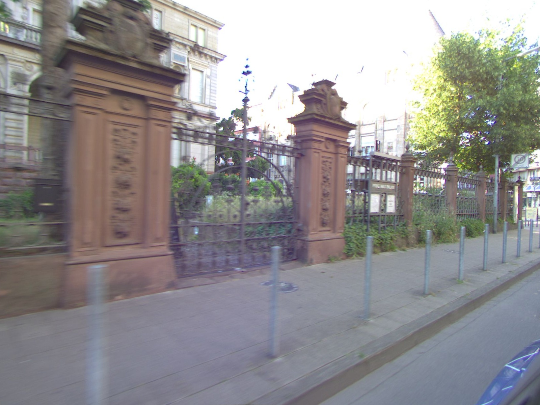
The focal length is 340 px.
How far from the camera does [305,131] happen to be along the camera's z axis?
670 cm

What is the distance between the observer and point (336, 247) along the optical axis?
7.11 meters

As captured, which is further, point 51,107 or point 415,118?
point 415,118

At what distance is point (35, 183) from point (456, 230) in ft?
38.5

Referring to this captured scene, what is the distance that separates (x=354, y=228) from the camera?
25.3ft

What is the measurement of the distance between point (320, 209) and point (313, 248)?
833 mm

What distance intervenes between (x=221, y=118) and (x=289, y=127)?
1.51 metres

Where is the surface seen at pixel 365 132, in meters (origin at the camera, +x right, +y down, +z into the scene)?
(14.54, -10.22, 52.12)

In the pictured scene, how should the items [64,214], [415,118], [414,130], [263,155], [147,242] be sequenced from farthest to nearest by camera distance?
[415,118], [414,130], [263,155], [147,242], [64,214]

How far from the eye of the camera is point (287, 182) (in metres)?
6.45

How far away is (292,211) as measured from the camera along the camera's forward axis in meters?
6.55

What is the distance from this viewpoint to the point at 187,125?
487 centimetres

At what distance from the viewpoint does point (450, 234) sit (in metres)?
11.1

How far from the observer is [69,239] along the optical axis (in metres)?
3.80

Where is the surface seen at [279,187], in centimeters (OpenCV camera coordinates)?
(18, -27, 629)

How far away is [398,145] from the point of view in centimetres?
4786

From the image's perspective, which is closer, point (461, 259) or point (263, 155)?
point (263, 155)

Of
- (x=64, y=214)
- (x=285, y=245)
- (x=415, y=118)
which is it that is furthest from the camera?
(x=415, y=118)

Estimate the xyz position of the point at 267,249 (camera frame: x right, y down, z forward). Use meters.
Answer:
(-0.07, 0.99, 7.30)

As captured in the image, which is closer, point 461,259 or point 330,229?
point 330,229

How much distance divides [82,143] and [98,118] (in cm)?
35

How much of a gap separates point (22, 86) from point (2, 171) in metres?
0.91

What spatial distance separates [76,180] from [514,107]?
1570 centimetres
